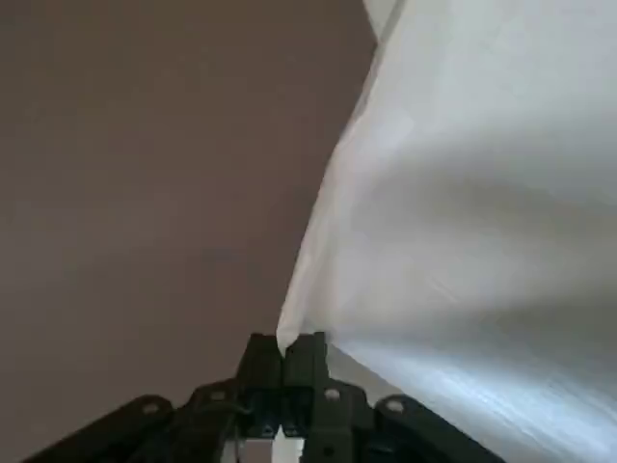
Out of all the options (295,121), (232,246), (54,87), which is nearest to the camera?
(295,121)

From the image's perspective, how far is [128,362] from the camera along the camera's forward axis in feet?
0.889

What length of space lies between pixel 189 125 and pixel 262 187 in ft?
0.194

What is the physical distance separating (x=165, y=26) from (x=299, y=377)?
202mm

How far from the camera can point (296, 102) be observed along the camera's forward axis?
185 mm

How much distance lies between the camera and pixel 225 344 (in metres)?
0.231

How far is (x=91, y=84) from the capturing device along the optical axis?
0.781ft

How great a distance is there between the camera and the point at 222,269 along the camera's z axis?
0.223m

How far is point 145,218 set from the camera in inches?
9.46

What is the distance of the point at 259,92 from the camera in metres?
0.192

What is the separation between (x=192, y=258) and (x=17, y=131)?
17.6 cm

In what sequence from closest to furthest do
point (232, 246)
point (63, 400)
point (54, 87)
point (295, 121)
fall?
point (295, 121) < point (232, 246) < point (54, 87) < point (63, 400)

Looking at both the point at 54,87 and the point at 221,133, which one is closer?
the point at 221,133

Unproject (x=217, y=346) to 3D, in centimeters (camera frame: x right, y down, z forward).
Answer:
(-5.9, 7.0, 23.3)

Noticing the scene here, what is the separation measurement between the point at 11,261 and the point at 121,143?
0.172 m

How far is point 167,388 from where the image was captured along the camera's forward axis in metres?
0.258

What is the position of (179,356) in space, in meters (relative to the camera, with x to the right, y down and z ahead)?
(-0.088, 0.081, 0.247)

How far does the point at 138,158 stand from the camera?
23.4 cm

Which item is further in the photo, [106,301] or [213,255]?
[106,301]

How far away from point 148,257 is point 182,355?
0.069 m

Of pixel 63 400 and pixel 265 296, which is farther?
pixel 63 400

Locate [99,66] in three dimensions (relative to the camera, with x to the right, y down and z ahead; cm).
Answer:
(-13.4, -10.7, 23.3)

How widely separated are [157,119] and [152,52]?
0.037 m
